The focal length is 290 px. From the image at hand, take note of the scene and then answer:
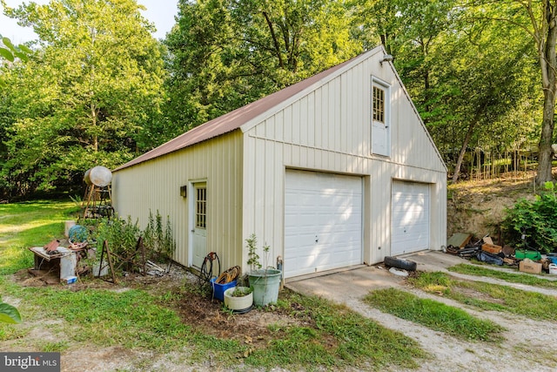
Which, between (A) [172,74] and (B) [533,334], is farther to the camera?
(A) [172,74]

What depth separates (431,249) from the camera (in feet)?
30.3

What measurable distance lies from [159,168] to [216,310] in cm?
533

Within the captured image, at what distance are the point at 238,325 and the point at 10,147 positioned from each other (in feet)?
73.8

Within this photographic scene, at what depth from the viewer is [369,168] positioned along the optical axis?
7.07m

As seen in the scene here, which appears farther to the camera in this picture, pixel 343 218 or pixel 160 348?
pixel 343 218

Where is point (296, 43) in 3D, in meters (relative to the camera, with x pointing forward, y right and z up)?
(15.58, 0.97, 7.68)

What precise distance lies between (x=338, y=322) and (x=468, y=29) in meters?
13.8

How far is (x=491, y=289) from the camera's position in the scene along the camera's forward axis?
5.64 metres

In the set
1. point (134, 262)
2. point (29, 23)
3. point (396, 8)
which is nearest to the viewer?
point (134, 262)

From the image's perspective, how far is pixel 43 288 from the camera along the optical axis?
5133 mm

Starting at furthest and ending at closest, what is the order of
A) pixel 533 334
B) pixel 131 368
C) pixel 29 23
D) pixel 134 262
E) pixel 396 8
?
pixel 29 23 > pixel 396 8 > pixel 134 262 > pixel 533 334 > pixel 131 368

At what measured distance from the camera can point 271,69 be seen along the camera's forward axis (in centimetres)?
1528

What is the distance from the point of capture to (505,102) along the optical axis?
11688 mm

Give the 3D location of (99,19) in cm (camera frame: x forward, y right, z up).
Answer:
(1662, -1034, 961)

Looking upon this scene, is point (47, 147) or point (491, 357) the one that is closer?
point (491, 357)

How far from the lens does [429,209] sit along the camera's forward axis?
30.8 ft

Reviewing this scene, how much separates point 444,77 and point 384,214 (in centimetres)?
849

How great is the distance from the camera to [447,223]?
10672mm

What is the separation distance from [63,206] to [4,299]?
18020mm

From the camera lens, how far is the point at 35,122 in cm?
1552

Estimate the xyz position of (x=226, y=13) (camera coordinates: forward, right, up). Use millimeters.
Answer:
(14125, -2543, 8461)

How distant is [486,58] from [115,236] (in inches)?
576
